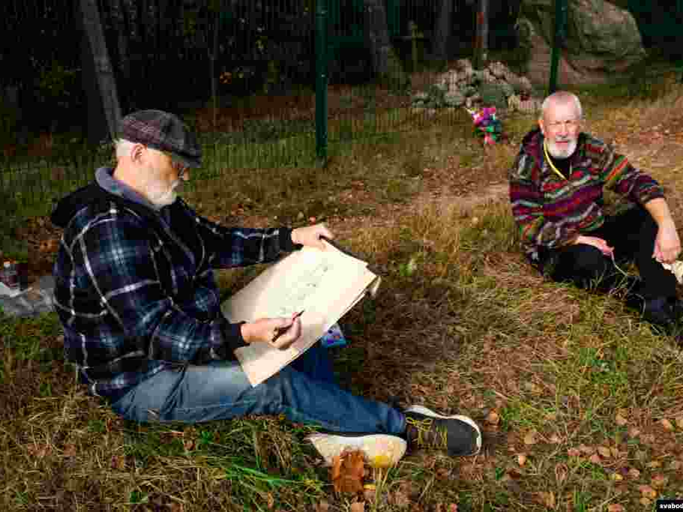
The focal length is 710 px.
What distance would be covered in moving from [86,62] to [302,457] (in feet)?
20.5

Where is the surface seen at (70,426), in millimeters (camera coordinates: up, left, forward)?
(-667, 1063, 2801)

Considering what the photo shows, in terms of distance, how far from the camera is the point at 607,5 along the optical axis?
1011 cm

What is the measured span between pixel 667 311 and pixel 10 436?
10.0 feet

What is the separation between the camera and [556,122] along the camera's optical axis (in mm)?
3582

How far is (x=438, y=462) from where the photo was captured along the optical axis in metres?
2.86

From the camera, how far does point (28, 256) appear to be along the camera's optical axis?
532 centimetres

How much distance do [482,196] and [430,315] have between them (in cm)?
282

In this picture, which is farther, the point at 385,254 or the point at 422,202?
the point at 422,202

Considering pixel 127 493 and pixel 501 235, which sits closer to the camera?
pixel 127 493

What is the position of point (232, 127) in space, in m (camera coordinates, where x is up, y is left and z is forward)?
(1.30, 1.10, 7.23)

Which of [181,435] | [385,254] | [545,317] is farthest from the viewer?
[385,254]

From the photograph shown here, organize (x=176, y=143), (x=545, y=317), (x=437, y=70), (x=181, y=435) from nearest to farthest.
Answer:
(x=176, y=143) → (x=181, y=435) → (x=545, y=317) → (x=437, y=70)

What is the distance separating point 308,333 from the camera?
94.7 inches

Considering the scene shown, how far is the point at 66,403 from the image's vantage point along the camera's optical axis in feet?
9.41

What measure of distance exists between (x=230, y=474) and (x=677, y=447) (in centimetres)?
187

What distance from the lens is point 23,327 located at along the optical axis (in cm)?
351

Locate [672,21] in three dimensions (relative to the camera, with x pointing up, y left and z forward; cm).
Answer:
(391, -551, 1177)

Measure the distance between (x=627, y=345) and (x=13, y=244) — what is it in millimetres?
4450

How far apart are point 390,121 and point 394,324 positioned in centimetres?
463

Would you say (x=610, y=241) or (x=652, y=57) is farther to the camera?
(x=652, y=57)

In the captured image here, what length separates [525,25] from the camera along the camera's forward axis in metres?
10.3

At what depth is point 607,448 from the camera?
297 cm
